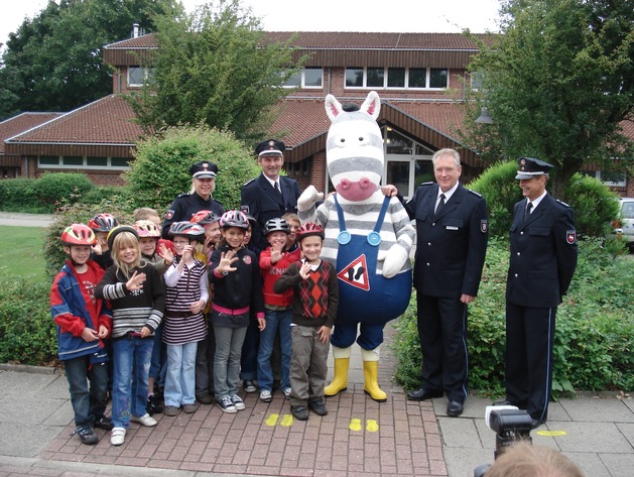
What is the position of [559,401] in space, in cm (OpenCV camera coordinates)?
(220, 148, 540)

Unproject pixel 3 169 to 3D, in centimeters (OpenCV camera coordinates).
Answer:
(-1620, -354, 3087)

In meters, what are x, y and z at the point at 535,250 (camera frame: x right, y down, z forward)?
(1.79, 0.10, 4.90)

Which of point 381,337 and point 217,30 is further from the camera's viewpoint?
point 217,30

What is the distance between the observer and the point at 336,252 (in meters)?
5.20

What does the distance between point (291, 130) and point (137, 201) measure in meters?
15.7

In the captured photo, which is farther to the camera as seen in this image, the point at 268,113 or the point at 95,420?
the point at 268,113

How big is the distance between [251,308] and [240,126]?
1185 centimetres

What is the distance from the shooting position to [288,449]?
447 centimetres

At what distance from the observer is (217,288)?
5.10m

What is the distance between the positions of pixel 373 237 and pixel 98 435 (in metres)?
2.72

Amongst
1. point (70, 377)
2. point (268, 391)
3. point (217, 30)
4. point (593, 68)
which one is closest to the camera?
point (70, 377)

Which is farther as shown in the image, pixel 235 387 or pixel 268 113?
pixel 268 113

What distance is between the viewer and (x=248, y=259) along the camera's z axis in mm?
5161

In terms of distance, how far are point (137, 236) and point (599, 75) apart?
812 cm

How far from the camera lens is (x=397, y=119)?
71.6 ft

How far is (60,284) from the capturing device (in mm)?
4408

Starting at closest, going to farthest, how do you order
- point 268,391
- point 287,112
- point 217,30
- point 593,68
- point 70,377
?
point 70,377, point 268,391, point 593,68, point 217,30, point 287,112

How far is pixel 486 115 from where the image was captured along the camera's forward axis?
44.2ft

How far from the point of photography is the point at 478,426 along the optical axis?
490cm

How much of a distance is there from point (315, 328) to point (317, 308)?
194 mm

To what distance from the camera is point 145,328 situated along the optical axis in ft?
15.0

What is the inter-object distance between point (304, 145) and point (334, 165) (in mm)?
17377
